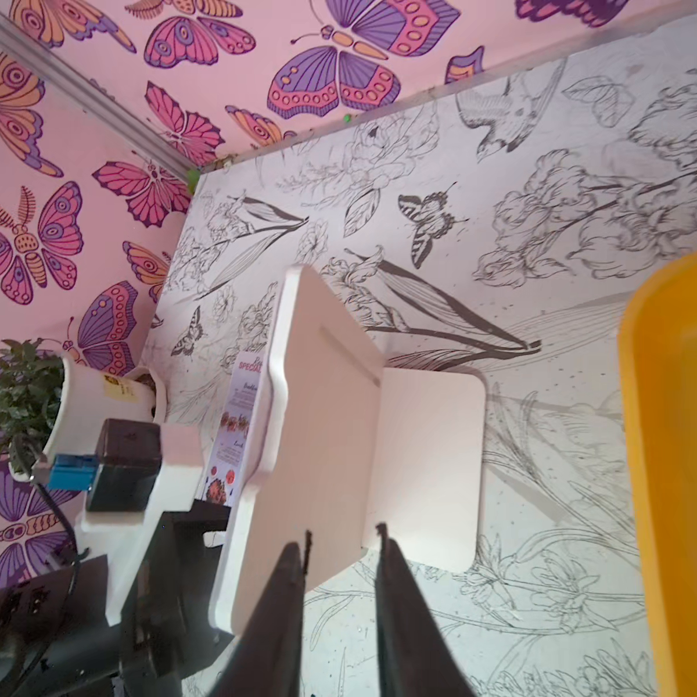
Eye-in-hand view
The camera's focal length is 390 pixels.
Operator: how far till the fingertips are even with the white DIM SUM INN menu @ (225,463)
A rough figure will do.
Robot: ~32 cm
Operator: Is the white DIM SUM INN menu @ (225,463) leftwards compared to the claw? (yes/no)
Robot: Yes
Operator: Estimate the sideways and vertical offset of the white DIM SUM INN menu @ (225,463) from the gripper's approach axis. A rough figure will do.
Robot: Left 15 cm, down 26 cm
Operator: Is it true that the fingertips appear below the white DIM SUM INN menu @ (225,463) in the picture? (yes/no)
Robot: Yes
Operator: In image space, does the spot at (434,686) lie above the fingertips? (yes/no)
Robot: No
